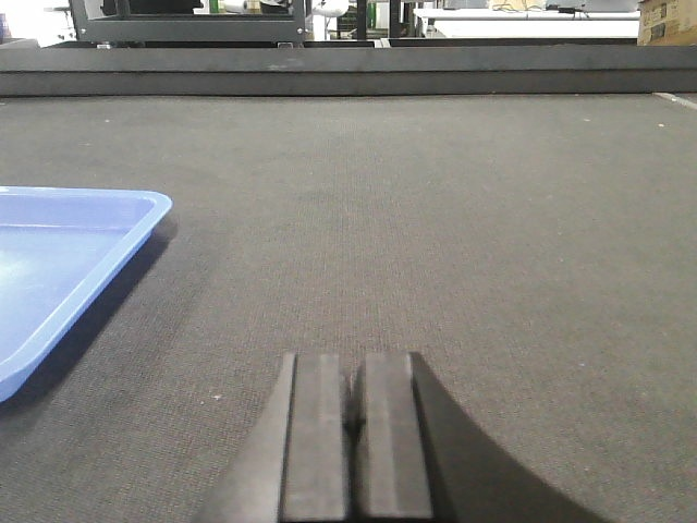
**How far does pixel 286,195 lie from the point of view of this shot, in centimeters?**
55.1 centimeters

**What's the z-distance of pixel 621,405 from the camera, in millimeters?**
288 millimeters

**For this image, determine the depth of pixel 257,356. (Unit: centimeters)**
32.7 centimeters

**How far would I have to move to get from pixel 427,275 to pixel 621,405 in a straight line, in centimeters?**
16.0 centimeters

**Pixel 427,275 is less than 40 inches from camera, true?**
yes

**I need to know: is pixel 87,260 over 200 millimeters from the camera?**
yes

